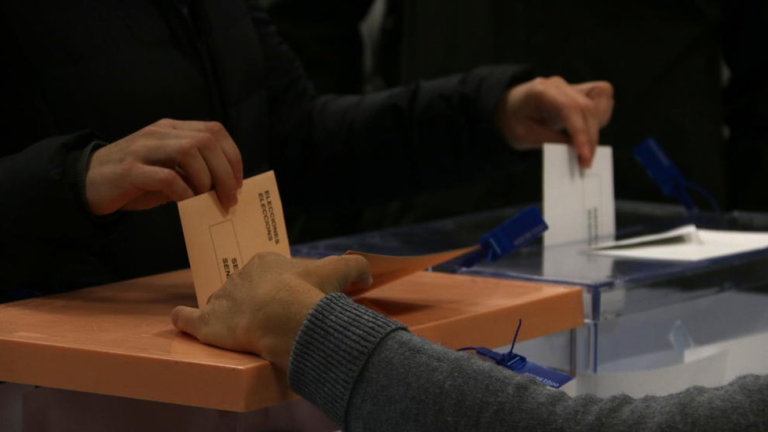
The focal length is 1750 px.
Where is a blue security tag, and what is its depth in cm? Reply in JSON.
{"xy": [523, 363], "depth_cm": 169.5}
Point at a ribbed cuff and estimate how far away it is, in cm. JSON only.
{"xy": [334, 351], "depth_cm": 158.4}
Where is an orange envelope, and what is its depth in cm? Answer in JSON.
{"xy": [232, 232], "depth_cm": 177.6}
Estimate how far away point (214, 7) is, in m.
2.240
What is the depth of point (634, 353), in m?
1.959
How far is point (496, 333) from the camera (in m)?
1.774
